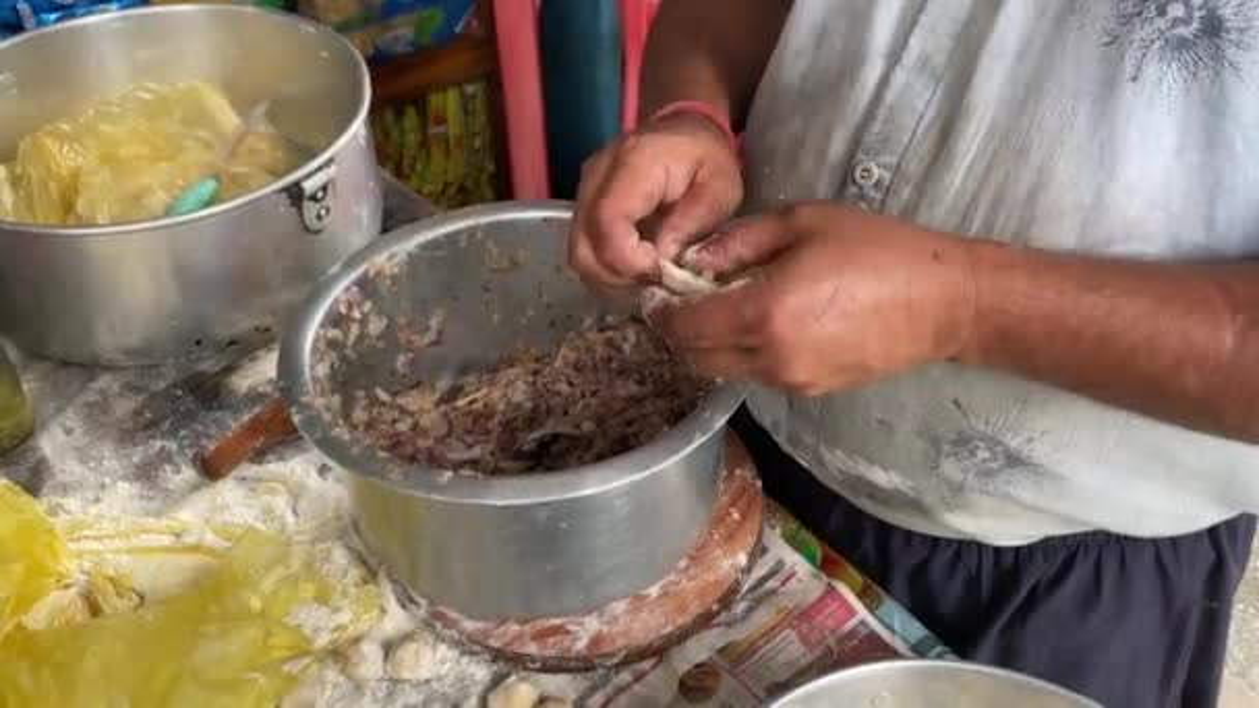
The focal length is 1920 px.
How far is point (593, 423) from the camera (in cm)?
131.0
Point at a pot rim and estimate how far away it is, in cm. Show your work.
Position in the image: (464, 483)
Edge pixels: (286, 326), (680, 458)
Apparent size = √((680 − 286)² + (458 − 326)²) = 416 px
True size ≈ 24.8 cm
Depth = focal length × true size / apparent size = 1920 × 24.8 / 416 = 114.5 cm
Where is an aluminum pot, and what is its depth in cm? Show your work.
Position in the image: (487, 514)
Edge pixels: (350, 257), (628, 593)
Apparent size = √((628 − 350)² + (593 − 257)²) = 436 px
True size ≈ 27.2 cm
Depth = focal length × true size / apparent size = 1920 × 27.2 / 436 = 119.8 cm
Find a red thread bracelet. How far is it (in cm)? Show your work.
Position in the image: (700, 114)
Edge pixels: (665, 106), (738, 137)
Apparent size = √((738 − 665)² + (137 − 106)²) = 79 px
True size ≈ 5.2 cm
Depth = focal length × true size / apparent size = 1920 × 5.2 / 79 = 126.4 cm
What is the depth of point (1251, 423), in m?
1.07
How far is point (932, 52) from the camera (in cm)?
115.6
